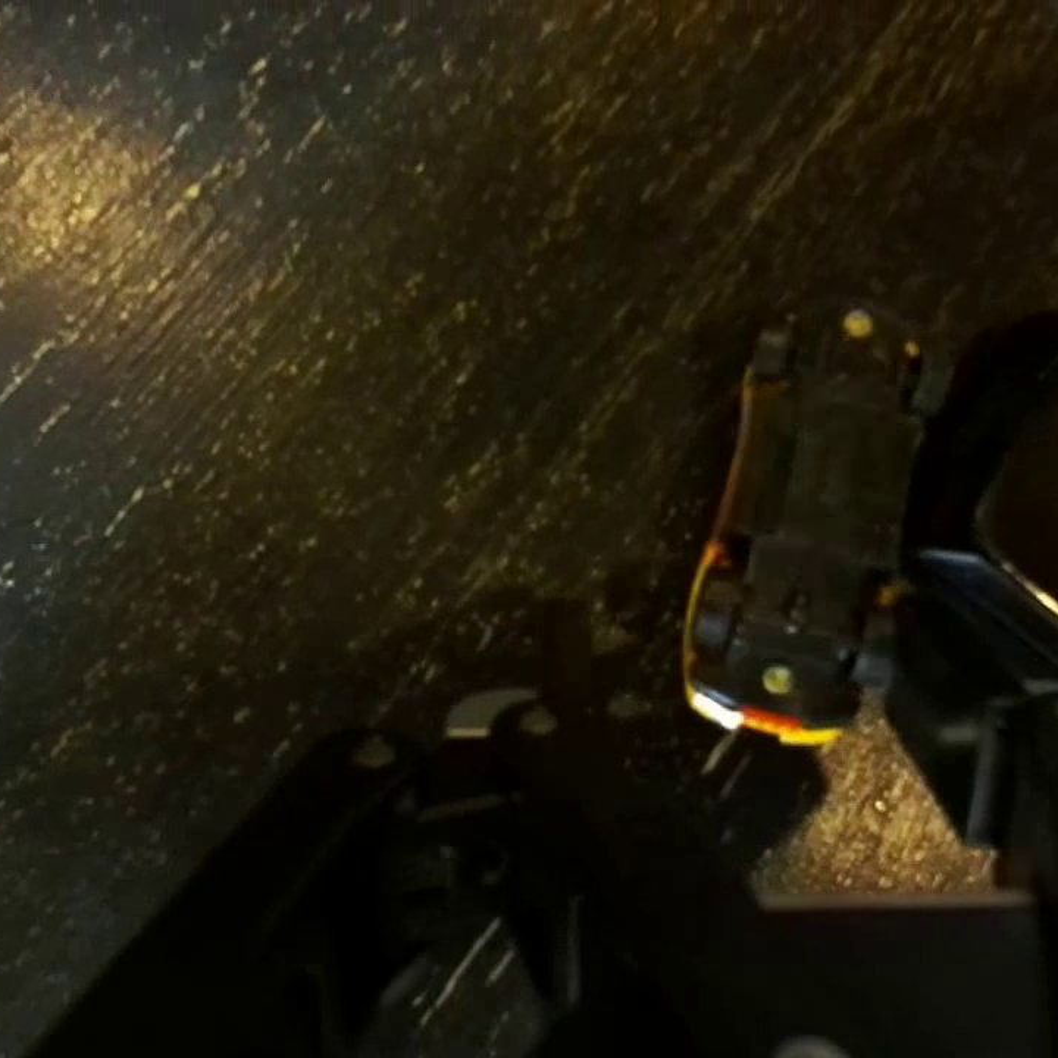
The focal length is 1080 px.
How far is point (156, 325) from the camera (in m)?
0.170
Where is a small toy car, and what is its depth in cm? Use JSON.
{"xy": [817, 516], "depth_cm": 17.0}
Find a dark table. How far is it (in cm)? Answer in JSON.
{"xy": [190, 443], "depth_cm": 16.9}
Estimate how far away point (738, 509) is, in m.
0.171
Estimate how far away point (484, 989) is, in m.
0.168
